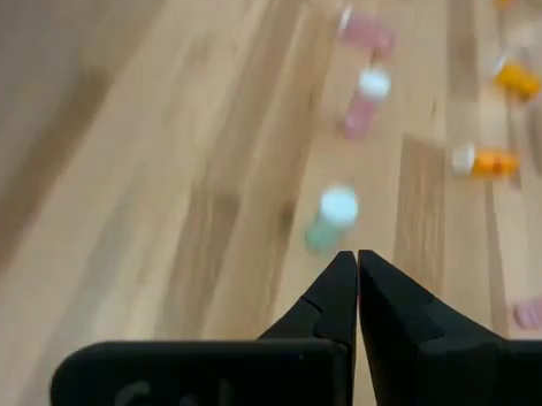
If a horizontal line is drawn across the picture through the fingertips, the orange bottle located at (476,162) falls above it.
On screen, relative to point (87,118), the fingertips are lower.
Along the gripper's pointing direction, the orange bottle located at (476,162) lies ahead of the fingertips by 26.3 cm.
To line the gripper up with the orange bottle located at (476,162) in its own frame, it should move 14.3 cm right and 3.3 cm down.
